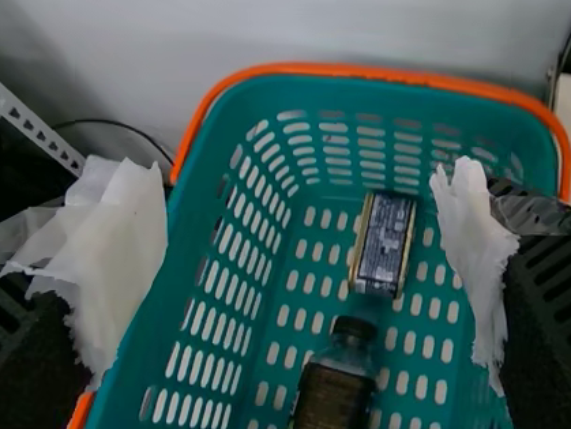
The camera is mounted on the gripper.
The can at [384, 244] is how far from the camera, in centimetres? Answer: 49.5 cm.
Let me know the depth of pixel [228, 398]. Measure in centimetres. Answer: 49.4 cm.
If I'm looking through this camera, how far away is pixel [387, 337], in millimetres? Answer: 516 mm.
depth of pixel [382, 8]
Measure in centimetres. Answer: 50.5 cm.
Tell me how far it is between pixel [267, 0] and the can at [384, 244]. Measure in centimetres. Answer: 28.2 cm.
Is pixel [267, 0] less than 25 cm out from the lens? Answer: No.
